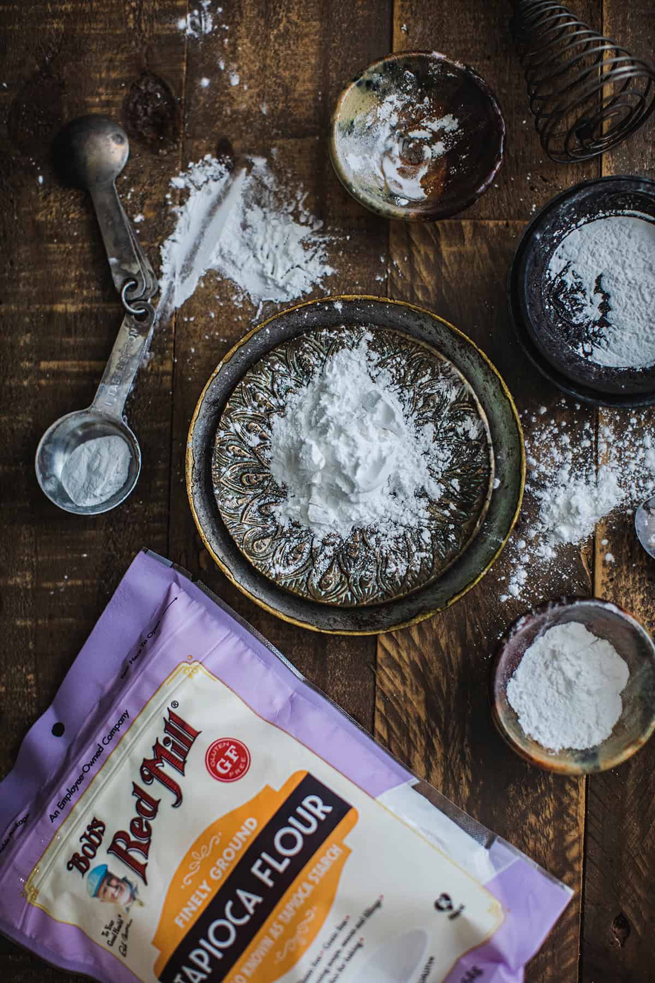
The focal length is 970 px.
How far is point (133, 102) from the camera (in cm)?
43.9
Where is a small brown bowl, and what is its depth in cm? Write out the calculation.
Pixel: (416, 136)
Opposite edges: (330, 152), (503, 120)
Apparent span = √((503 - 330)² + (152 - 120)²) = 176 px
Actual span ≈ 7.6 cm
Distance = focal length · actual span / apparent span = 970 · 7.6 / 176 = 41.9 cm
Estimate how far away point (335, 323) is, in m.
0.412
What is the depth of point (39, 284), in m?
0.440
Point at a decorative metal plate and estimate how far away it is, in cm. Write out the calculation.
Pixel: (361, 548)
Opposite edges: (218, 504), (491, 442)
Apparent span = √((491 - 218)² + (504 - 442)²) = 280 px
Actual span ≈ 11.8 cm
Distance = focal length · actual span / apparent span = 970 · 11.8 / 280 = 40.9 cm
